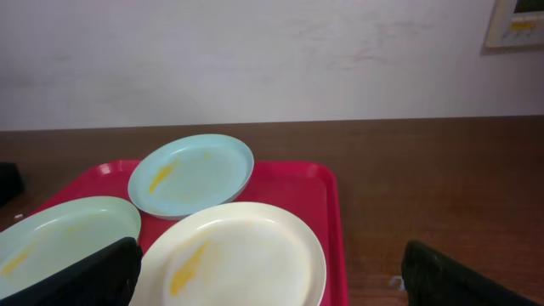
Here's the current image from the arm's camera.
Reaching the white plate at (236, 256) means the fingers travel 3.7 centimeters to the left, 15.7 centimeters down and 15.4 centimeters forward.
